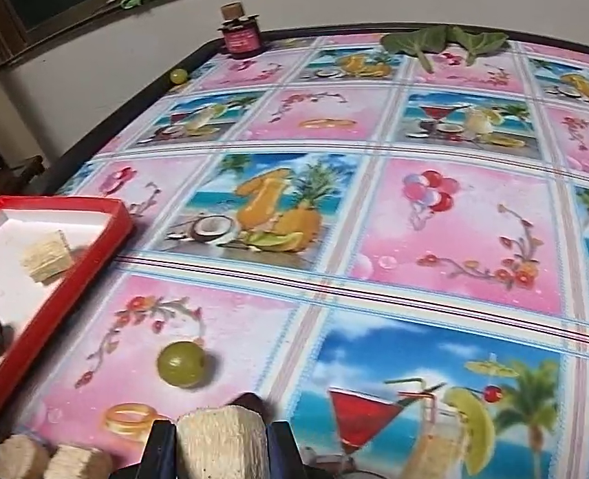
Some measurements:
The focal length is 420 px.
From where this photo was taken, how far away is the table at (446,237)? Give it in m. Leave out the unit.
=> 0.25
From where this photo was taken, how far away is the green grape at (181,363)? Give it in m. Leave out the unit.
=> 0.19
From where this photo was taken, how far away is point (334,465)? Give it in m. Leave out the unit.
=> 0.16
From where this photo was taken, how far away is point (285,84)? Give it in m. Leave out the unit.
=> 0.50
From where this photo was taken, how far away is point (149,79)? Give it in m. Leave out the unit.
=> 1.57
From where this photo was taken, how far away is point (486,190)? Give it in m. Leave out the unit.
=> 0.28
